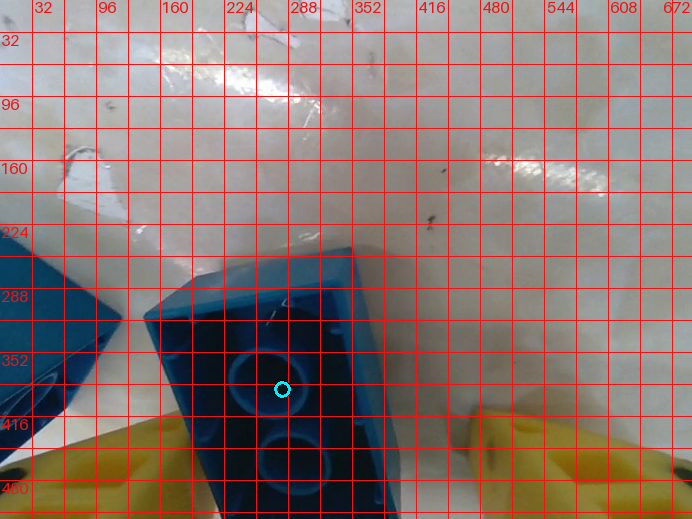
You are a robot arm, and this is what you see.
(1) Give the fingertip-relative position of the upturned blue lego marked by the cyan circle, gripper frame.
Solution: 1.2 centimeters to the left, 2.0 centimeters up, 1.0 centimeters back
